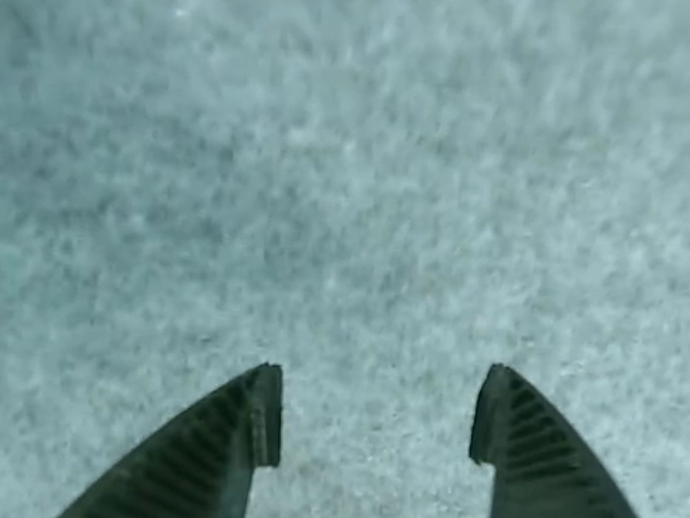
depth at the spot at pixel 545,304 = 0.153 metres
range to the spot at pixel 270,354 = 0.153 metres
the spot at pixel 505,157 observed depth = 0.146 metres
